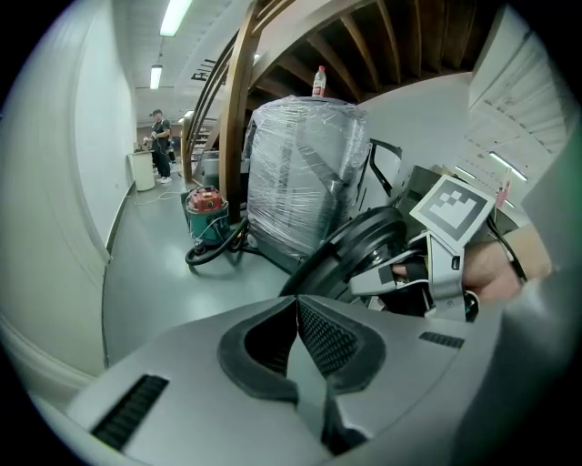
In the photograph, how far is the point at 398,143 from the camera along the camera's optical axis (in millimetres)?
1215

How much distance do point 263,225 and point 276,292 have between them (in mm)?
453

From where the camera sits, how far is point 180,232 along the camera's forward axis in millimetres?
1107

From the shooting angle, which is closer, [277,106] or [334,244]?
[334,244]

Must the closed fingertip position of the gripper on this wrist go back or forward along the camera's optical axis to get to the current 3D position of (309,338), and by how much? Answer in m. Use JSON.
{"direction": "back", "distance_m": 0.026}

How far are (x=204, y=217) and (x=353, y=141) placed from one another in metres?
1.014

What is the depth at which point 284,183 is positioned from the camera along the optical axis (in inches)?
28.10

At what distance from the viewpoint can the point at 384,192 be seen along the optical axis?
3.790 ft

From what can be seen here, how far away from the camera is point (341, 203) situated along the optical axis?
2.287ft

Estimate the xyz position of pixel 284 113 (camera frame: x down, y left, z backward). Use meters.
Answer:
(-0.602, 0.046, -0.571)

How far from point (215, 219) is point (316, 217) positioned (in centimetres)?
70.9

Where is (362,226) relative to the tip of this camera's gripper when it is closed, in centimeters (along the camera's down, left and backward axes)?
(-6.3, -11.8, -12.4)

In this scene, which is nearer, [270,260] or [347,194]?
[347,194]

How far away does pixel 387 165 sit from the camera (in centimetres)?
105.1

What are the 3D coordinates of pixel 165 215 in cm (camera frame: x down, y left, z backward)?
(-19.2, 151.4, -128.4)

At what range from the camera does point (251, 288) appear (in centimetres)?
82.3

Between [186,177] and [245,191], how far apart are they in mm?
1858

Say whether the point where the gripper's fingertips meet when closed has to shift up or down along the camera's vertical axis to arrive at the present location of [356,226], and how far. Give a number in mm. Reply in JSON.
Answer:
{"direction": "up", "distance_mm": 63}

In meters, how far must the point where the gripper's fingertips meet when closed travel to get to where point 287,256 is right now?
0.793

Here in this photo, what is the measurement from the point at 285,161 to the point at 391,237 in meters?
0.617

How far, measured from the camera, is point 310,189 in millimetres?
665

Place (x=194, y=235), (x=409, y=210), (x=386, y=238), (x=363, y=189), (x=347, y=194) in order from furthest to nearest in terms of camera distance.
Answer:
(x=363, y=189), (x=194, y=235), (x=347, y=194), (x=409, y=210), (x=386, y=238)

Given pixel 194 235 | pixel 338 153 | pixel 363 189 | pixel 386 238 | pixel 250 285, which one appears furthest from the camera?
pixel 363 189

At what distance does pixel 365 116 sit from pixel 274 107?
0.473 meters

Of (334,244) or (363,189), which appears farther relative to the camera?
(363,189)

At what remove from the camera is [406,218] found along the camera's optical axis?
0.440 metres

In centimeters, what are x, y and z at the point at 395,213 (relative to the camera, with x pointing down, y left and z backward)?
(-3.9, -22.2, -25.7)
